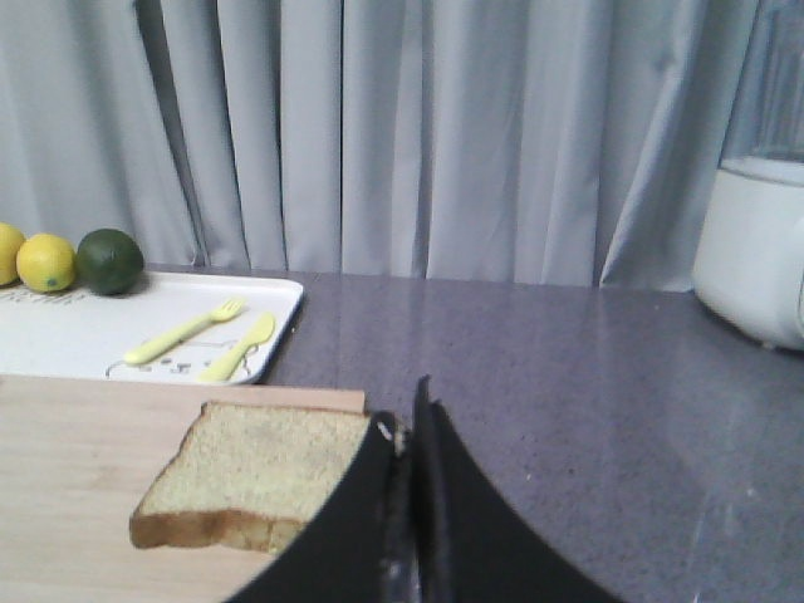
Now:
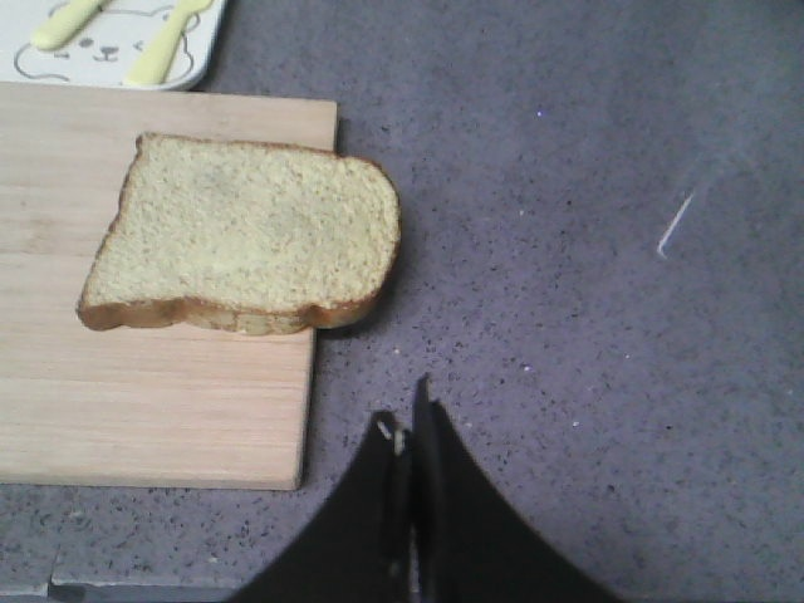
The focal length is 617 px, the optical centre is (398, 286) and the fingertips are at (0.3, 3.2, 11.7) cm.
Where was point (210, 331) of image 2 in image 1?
[243, 551]
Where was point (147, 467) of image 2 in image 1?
out of view
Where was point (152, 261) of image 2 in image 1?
[202, 484]
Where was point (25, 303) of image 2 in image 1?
[81, 526]
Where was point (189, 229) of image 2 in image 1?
[237, 462]
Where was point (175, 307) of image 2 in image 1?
[216, 521]
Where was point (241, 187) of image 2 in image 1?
[284, 435]
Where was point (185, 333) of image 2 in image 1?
[220, 553]
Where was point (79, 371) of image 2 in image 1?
[118, 579]
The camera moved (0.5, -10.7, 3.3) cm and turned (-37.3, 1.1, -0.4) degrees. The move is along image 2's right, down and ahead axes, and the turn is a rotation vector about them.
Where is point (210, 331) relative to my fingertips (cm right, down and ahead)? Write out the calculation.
In image 1: (243, 551)
Lens distortion: small
Corrected for the turn = (243, 551) rotated by (37.3, -1.1, 0.4) degrees = (238, 131)
Parallax in y = 131 - 331 = -200 px
Pixels from centre = 131 - 286 = -155 px
Depth = (focal length * move down - pixels from centre * move ahead) / parallax = (617 * (-10.7) - (-155) * 3.3) / (-200) = (-6601.9 - (-511.5)) / (-200) = -6090.4 / (-200) = 30.5 cm
Right of the camera = (x - centre x) * depth / focal length = (210 - 398) * 30.5 / 617 = -9.3 cm
Down from the camera = (y - centre y) * depth / focal length = (331 - 286) * 30.5 / 617 = 2.2 cm
Offset = (right, down, depth) - fingertips = (-9.3, 2.2, 30.5) - (0.3, 3.2, 11.7) = (-9.6, -1.0, 18.8) cm
Between the fingers? no
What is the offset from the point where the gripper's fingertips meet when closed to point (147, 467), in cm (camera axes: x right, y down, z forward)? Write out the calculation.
In image 1: out of view, so can't triangulate
Estimated depth: about 25.8 cm
Right of the camera = (x - centre x) * depth / focal length = (147 - 398) * 25.8 / 617 = -10.5 cm
Down from the camera = (y - centre y) * depth / focal length = (467 - 286) * 25.8 / 617 = 7.6 cm
Offset = (right, down, depth) - fingertips = (-10.5, 7.6, 25.8) - (0.3, 3.2, 11.7) = (-10.8, 4.4, 14.1) cm
Between the fingers? no
